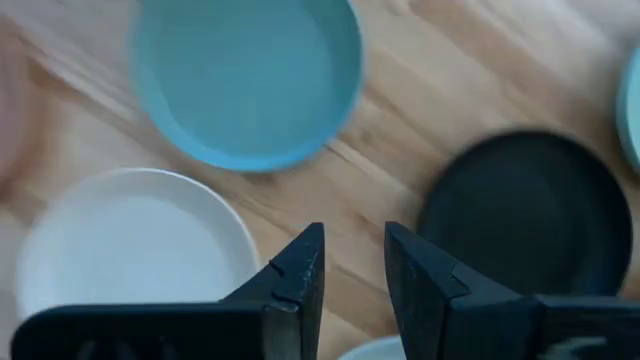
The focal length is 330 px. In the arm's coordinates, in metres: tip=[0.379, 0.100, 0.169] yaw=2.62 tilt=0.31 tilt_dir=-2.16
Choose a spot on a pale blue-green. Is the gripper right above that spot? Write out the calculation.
Pale blue-green: pixel (245, 74)
Where the gripper would land: (332, 191)
Gap right in the picture ≈ -0.075 m
Gap up in the picture ≈ 0.101 m
Picture right, in the arm's axes = (cos(yaw), sin(yaw)) = (cos(2.62), sin(2.62)) = (-0.867, 0.498)
Picture up, in the arm's axes = (-sin(yaw), cos(yaw)) = (-0.498, -0.867)
Move = gap right × picture right + gap up × picture up = -0.075 × (-0.867, 0.498) + 0.101 × (-0.498, -0.867) = (0.015, -0.125) m
Target = tip + move = (0.379, 0.100) + (0.015, -0.125) = (0.394, -0.025) m
Distance to move = √(0.015² + (-0.125)²) = 0.126 m
Lined up (within 0.02 m)? 0.126 ≥ 0.02, so no
